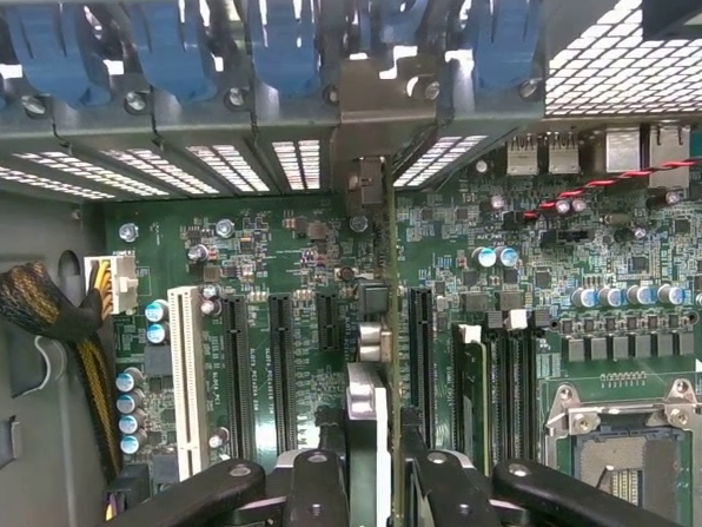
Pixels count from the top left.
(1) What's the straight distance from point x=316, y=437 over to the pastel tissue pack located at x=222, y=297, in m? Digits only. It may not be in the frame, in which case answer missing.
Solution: missing
(2) Looking at this photo, what's the depth of point x=670, y=354, in m? Digits only.
Solution: 0.209
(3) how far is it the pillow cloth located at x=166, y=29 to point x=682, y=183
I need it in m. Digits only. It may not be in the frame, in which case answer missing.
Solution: missing
